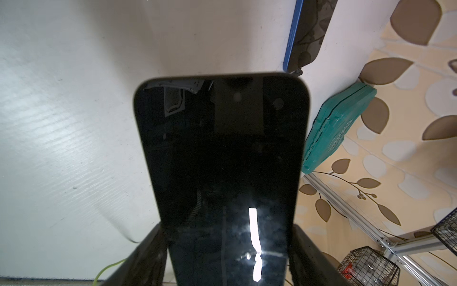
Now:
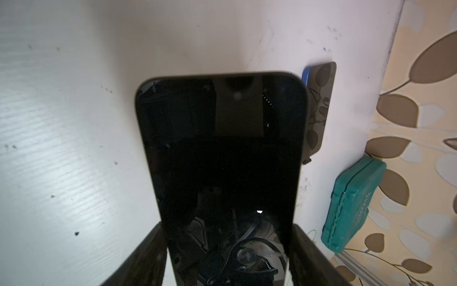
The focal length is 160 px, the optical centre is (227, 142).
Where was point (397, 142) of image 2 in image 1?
[397, 65]
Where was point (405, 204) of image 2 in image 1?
[379, 132]
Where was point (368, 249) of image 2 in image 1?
[333, 171]
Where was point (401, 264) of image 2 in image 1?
[356, 182]
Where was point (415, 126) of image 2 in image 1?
[426, 43]
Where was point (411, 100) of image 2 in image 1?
[438, 5]
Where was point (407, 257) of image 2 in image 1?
[363, 177]
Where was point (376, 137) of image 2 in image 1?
[376, 59]
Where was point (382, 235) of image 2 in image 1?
[348, 160]
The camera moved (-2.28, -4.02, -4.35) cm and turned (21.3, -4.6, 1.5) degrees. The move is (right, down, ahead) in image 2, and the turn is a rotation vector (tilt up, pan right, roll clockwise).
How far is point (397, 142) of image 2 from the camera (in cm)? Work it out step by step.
Same point in image 1: (397, 65)
Lens distortion: small, but non-square pixels can throw off triangulation
Depth by eye ≈ 44.0 cm
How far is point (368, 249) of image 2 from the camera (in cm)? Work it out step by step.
Same point in image 1: (333, 171)
Lens distortion: small, but non-square pixels can throw off triangulation
Depth by eye ≈ 63.0 cm
